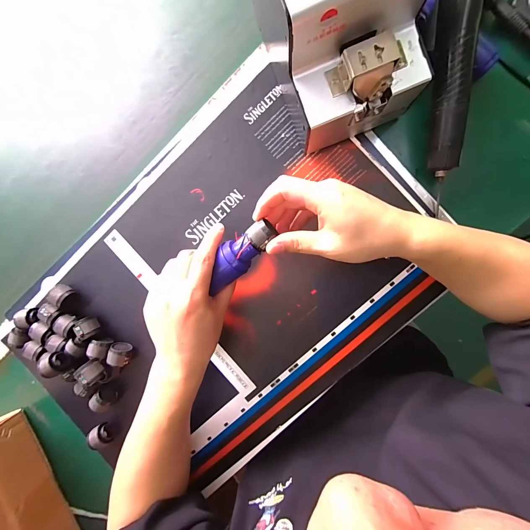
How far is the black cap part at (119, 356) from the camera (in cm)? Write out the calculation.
Edges: (106, 355), (130, 355)
Physical size ≈ 3.3 cm
Size in pixels = 130 - 106 = 24 px
Focal length ≈ 270 px
Distance from the camera = focal length × physical size / size in pixels = 270 × 3.3 / 24 = 37.1 cm
